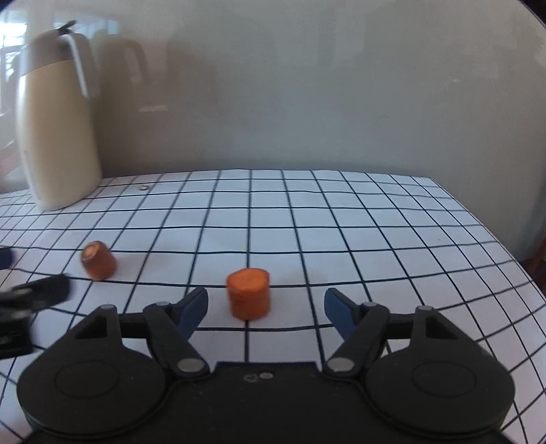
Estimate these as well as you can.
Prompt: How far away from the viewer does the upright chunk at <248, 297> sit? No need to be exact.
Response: 16 cm.

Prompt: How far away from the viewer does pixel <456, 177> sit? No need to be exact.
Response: 43 cm.

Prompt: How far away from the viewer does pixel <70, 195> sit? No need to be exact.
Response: 29 cm.

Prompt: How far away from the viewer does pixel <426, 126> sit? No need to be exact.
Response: 37 cm.

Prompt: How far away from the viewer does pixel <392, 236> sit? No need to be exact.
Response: 26 cm.

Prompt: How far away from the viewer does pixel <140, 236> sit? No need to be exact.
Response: 25 cm.

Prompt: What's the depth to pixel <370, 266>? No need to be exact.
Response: 22 cm.

